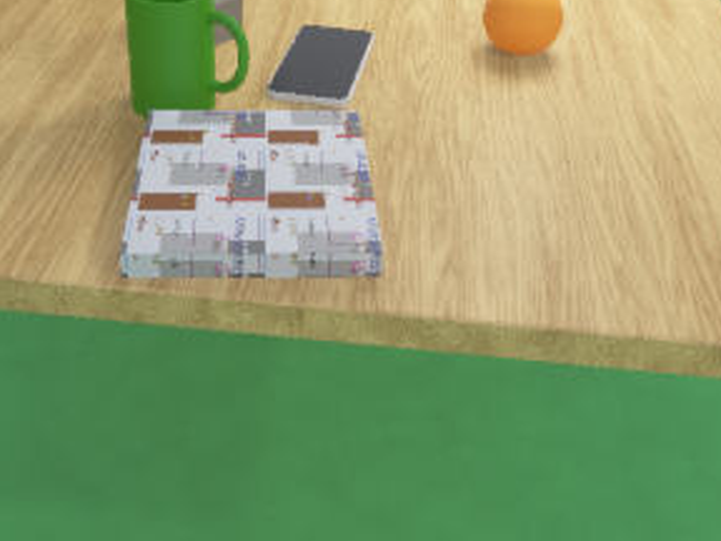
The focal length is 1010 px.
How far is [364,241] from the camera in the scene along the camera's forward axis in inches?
26.92

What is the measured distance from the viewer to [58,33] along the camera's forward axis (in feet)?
3.198

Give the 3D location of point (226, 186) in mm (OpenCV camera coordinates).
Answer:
(-98, -62, 729)

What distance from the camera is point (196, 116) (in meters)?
0.810

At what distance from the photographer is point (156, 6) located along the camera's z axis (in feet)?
2.556

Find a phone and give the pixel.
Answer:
(321, 66)

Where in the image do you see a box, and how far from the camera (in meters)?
[251,196], 0.720 meters

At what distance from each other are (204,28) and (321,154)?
150 mm

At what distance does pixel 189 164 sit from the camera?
751mm

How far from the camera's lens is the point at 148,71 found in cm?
81.6

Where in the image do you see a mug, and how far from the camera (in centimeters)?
(176, 43), 80.0 centimeters

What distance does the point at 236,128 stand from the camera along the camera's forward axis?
2.615 feet

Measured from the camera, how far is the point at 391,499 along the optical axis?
60.95 inches

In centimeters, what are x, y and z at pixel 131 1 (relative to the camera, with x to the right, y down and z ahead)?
(-18.5, -21.6, 78.8)
